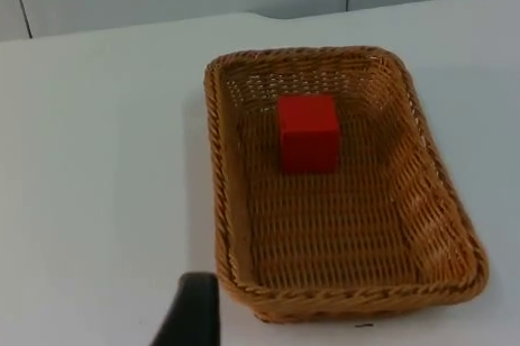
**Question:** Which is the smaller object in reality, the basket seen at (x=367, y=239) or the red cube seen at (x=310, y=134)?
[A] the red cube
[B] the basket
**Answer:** A

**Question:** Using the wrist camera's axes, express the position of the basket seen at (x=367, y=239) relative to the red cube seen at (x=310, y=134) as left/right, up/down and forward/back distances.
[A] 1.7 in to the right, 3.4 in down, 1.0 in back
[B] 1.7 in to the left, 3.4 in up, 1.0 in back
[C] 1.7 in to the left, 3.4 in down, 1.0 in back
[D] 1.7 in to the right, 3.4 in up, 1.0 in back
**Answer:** A

